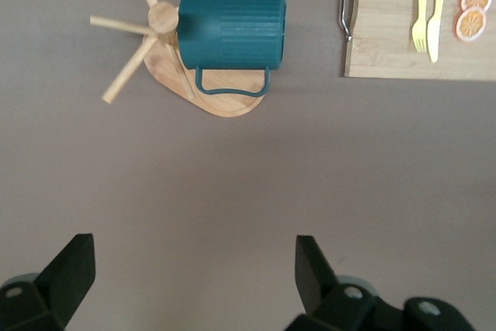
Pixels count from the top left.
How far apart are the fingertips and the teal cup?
21.9 cm
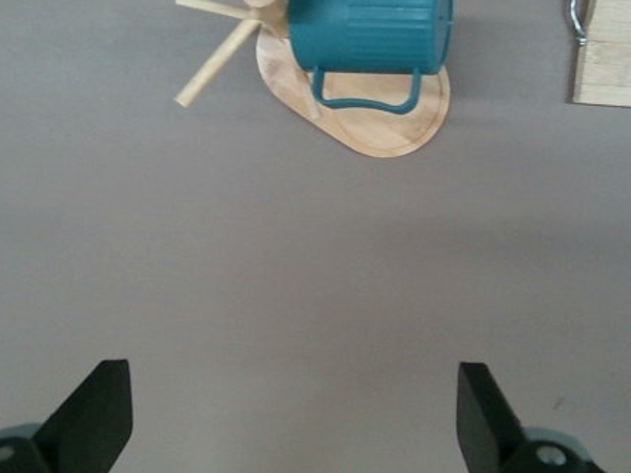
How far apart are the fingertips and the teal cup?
26.0 cm
